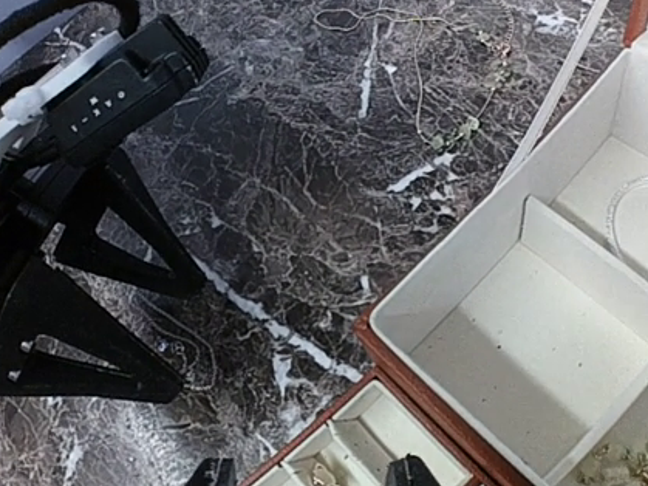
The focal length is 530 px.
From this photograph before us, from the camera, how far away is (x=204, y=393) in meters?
0.240

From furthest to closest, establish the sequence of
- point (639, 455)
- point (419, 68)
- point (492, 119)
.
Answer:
point (419, 68) → point (492, 119) → point (639, 455)

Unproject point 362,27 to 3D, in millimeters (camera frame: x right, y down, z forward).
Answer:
(27, -145, 337)

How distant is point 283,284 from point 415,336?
7.6 cm

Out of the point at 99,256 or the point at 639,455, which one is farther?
the point at 99,256

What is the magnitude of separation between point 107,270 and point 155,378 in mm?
74

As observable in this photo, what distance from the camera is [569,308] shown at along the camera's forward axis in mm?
210

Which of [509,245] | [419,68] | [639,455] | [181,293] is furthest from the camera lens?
[419,68]

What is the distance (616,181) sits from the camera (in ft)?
0.762

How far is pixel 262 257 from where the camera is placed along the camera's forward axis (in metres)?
0.268

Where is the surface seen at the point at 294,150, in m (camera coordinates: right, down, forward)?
(-0.017, -0.052, 0.298)

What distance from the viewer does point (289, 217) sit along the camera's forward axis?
27.6cm

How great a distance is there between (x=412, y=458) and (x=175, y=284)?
17.6cm

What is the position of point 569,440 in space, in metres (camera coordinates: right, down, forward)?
(0.096, 0.078, 0.184)

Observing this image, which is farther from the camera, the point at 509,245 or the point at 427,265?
the point at 509,245

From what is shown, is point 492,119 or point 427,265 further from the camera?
point 492,119

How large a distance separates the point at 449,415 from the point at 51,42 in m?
0.512

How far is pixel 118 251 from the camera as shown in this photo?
0.242m

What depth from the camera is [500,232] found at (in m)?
0.206

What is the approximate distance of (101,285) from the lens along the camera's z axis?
0.948ft

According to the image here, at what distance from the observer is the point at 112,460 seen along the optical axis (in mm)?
234

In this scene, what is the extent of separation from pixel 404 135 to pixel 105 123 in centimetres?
17.5

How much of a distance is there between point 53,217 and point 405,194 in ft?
0.543
